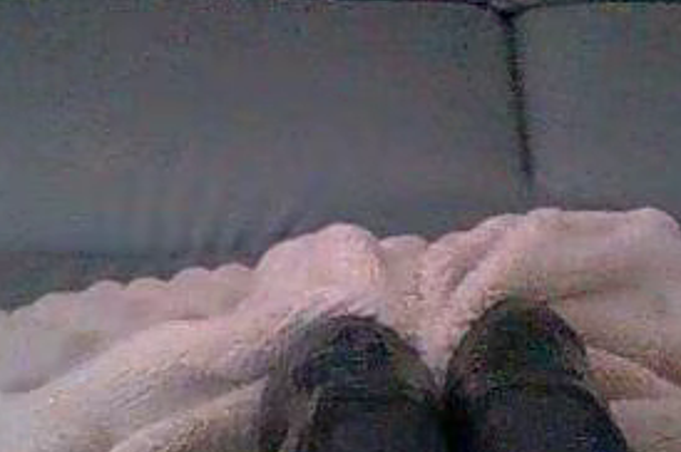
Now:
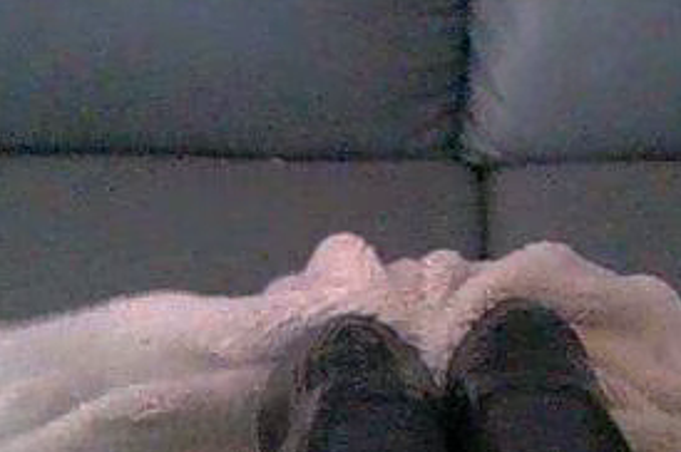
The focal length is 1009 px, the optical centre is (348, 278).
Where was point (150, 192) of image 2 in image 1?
[210, 18]
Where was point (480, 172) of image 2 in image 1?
[507, 17]
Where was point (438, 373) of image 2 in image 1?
on the gripper
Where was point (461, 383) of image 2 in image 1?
on the gripper
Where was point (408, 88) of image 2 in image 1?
out of view
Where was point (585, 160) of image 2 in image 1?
[599, 1]
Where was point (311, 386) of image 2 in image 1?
on the gripper
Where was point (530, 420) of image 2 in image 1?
on the gripper
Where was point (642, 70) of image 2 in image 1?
out of view
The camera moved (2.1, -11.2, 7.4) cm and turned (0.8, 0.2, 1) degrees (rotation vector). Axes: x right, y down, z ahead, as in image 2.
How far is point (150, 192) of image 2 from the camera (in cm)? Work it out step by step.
Match in image 1: (210, 18)
Lens distortion: small
Without the rotation = (210, 18) rotated by (-0.8, -0.2, -1) degrees = (203, 35)
Shift in y = 35 − 192 = -157 px
Pixels from centre = 35 − 278 = -243 px
Depth = (focal length × move down − pixels from centre × move ahead) / shift = (1009 × (-11.2) − (-243) × 7.4) / (-157) = (-11300.8 − (-1798.2)) / (-157) = -9502.6 / (-157) = 60.5 cm
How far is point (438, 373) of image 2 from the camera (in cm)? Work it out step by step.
Match in image 1: it moves with the camera, so can't triangulate
Depth ≈ 9.4 cm
